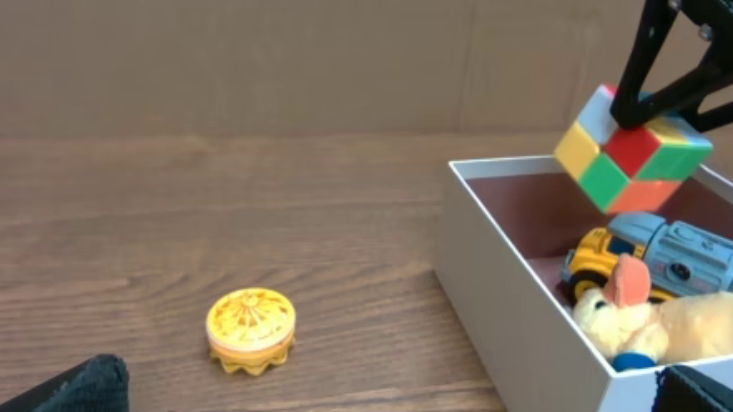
Question: Project the fingertip-to-plush animal located at (x=715, y=324) vector onto the approach axis: how long is it? (Unit: mm) Just the number.
Answer: 154

Question: Align with the plush animal located at (x=715, y=324): left or right?
Answer: right

Question: distance gripper fingertips→the cube located at (x=630, y=166)? (Unit: mm) Just the number.
Answer: 227

Question: To get my fingers lined up with the yellow round toy located at (x=250, y=324), which way and how far do I move sideways? (Unit: mm)
Answer: 83 left

Question: How far forward until the jaws are level with the yellow round toy located at (x=250, y=324)? (Unit: mm) Just the number.
Answer: 177

